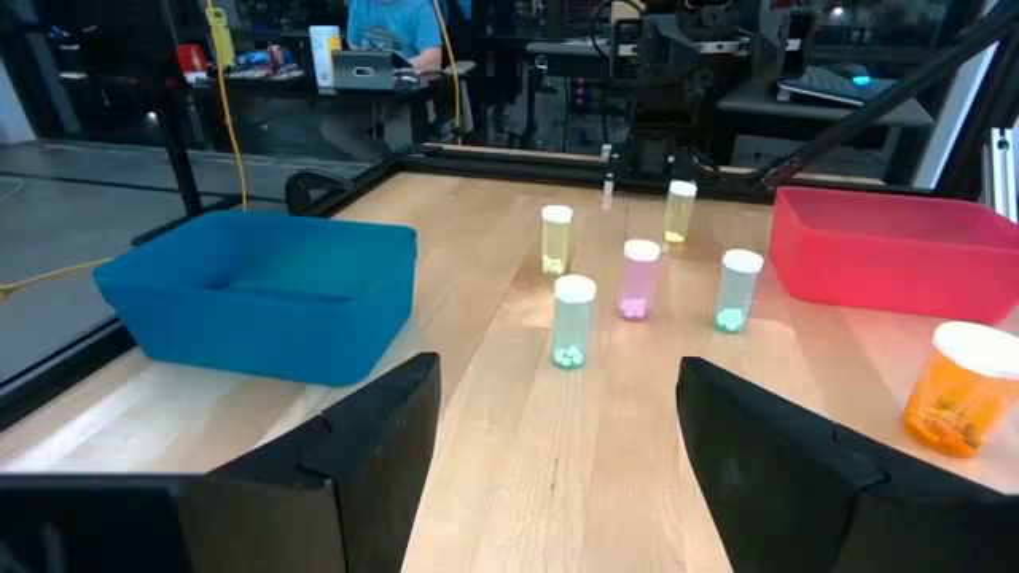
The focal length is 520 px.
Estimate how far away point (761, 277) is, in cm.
49.9
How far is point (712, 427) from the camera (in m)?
0.09
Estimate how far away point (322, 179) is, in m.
0.65
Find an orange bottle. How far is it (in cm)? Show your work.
Pixel: (964, 397)
Opposite edges: (941, 453), (990, 328)
Apparent size = √((990 − 941)² + (453 − 328)²) = 134 px
True size ≈ 7.7 cm
Distance from the camera = focal length × true size / apparent size = 520 × 7.7 / 134 = 29.9 cm
